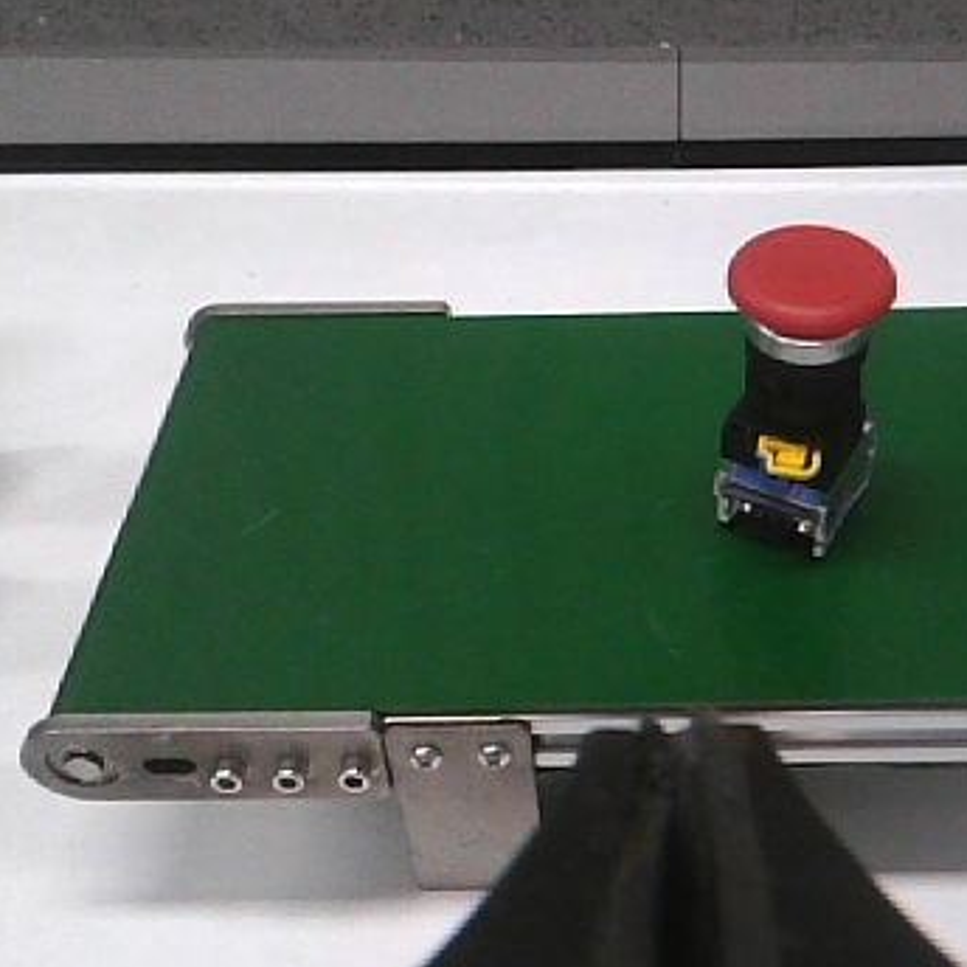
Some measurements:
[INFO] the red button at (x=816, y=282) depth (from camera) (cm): 31
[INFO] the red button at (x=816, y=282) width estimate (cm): 4
